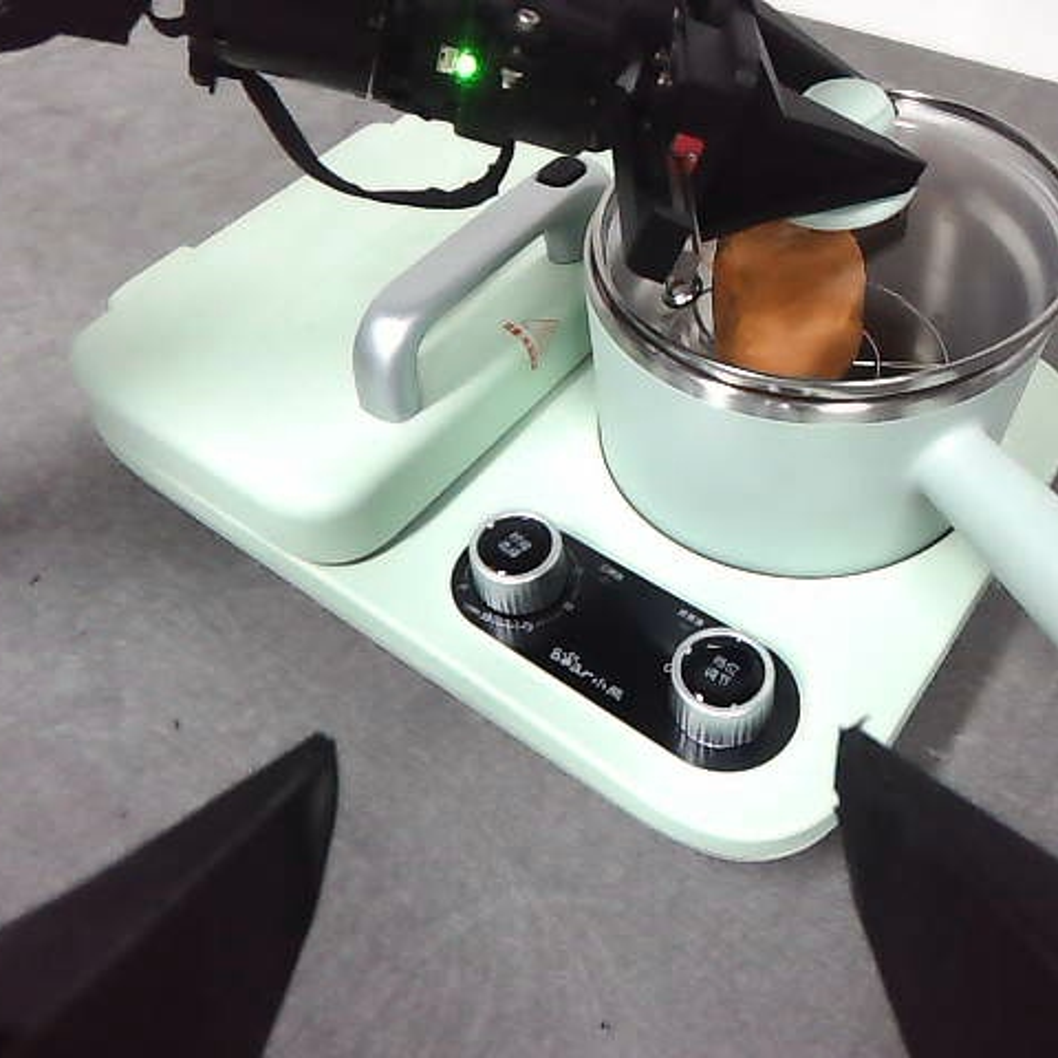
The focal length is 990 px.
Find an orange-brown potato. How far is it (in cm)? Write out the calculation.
Pixel: (790, 285)
Endpoints: (713, 293), (863, 304)
Apparent size = √((863 − 713)² + (304 − 293)²) = 150 px
Real size ≈ 5.1 cm
Distance from the camera = focal length × real size / apparent size = 990 × 5.1 / 150 = 33.7 cm
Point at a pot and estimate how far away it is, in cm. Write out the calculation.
Pixel: (774, 474)
Endpoints: (617, 483), (1026, 384)
Apparent size = √((1026 − 617)² + (483 − 384)²) = 421 px
Real size ≈ 14.4 cm
Distance from the camera = focal length × real size / apparent size = 990 × 14.4 / 421 = 33.9 cm
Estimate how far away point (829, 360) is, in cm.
33.6
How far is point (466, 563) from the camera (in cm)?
36.3
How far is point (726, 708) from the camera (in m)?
0.308
